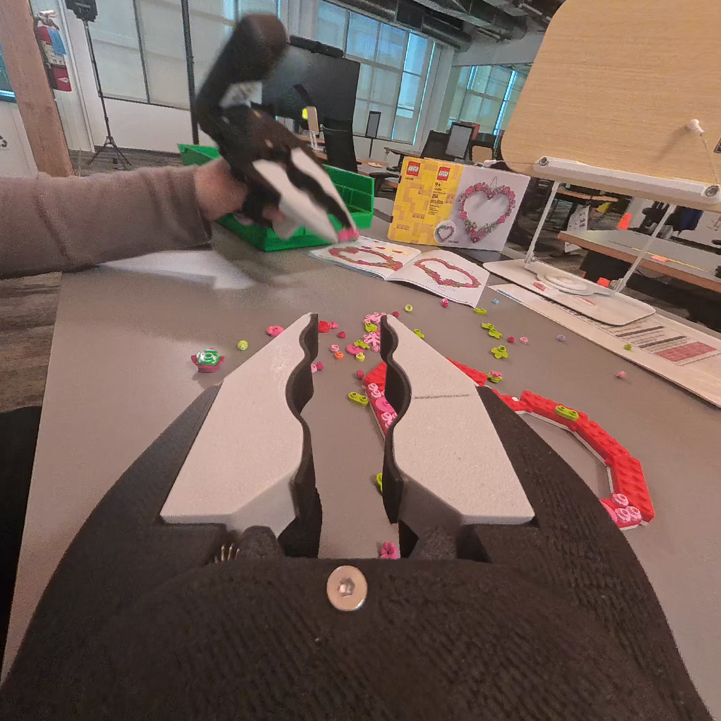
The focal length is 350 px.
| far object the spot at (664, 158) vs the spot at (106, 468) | the spot at (664, 158) |
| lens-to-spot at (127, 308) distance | 31.4 centimetres |
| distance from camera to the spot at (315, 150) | 348.2 centimetres |
